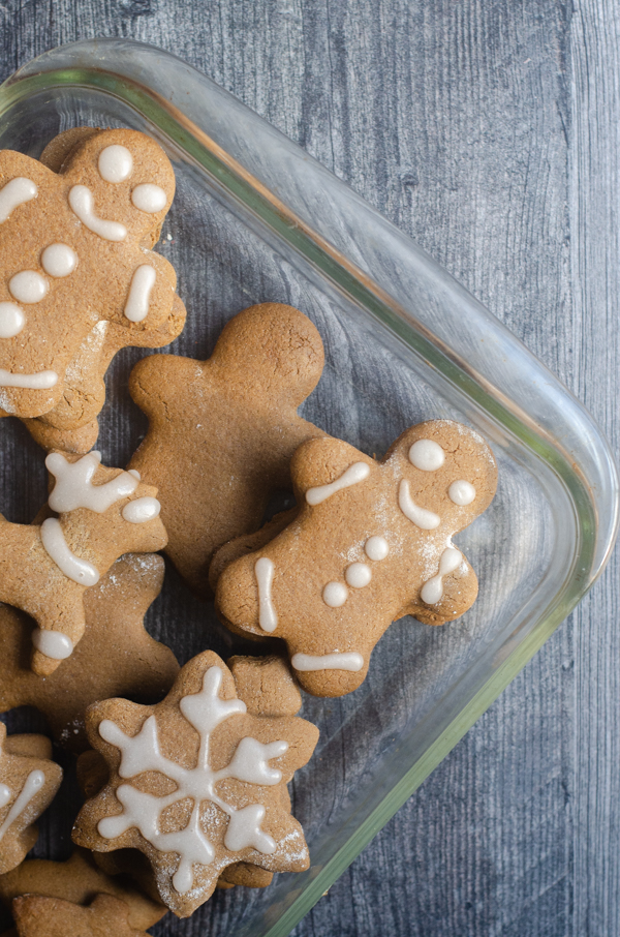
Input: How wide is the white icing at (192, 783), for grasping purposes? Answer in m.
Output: I'd estimate 0.053 m.
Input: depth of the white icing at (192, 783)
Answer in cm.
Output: About 23.0 cm from the camera.
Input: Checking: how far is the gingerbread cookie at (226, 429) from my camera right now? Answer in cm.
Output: Looks like 24.4 cm.
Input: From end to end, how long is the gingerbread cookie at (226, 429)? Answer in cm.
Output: I'd guess 7.1 cm.
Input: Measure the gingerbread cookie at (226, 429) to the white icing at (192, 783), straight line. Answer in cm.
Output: About 8.7 cm, straight-line.
